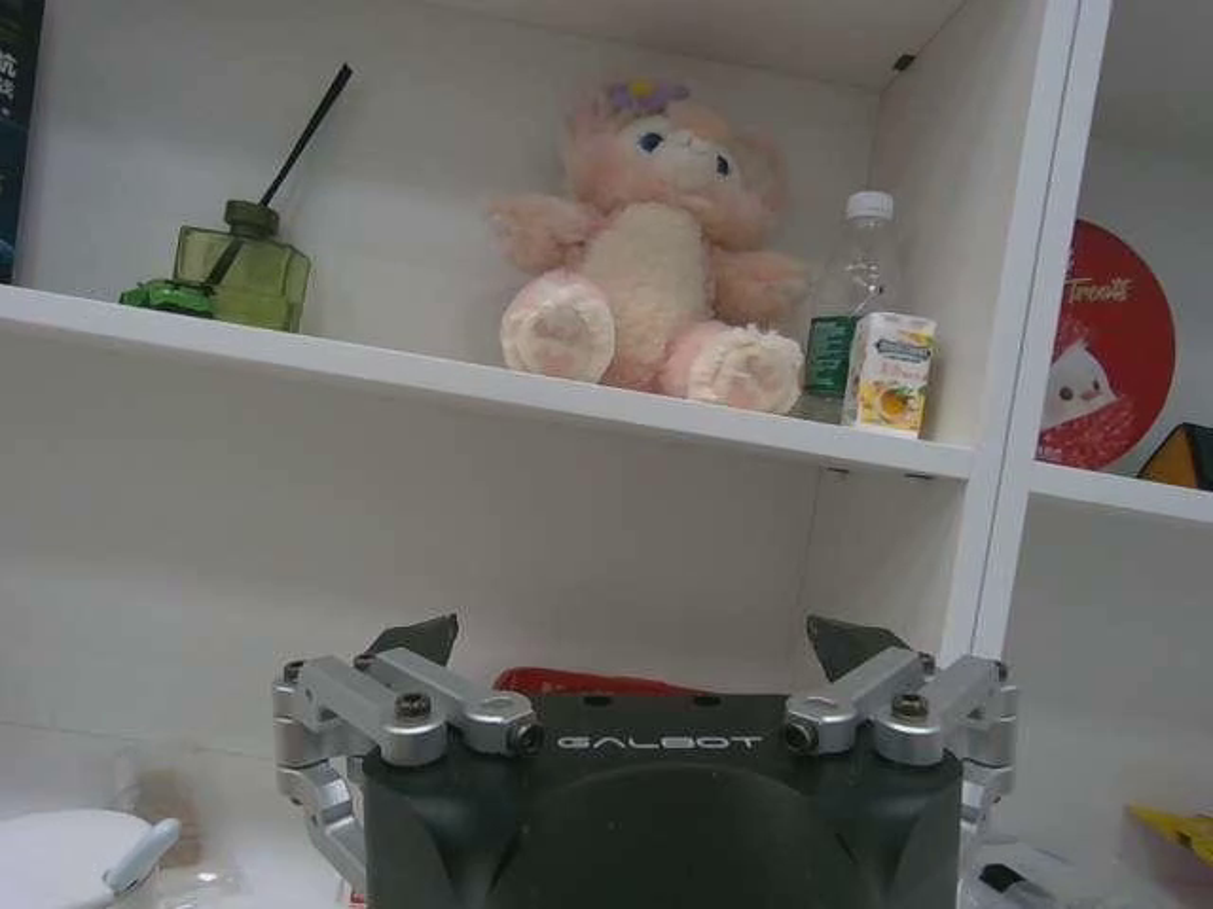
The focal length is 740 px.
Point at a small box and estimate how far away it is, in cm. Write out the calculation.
Position in the image: (895, 345)
Edges: (850, 367), (927, 379)
Span in pixels = sqrt((927 - 850)^2 + (379 - 367)^2) = 78 px
Physical span: about 4.3 cm
Distance = focal length * physical span / span in pixels = 740 * 4.3 / 78 = 40.8 cm
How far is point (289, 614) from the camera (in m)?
0.593
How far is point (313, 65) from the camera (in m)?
0.583
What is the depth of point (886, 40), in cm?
54.1
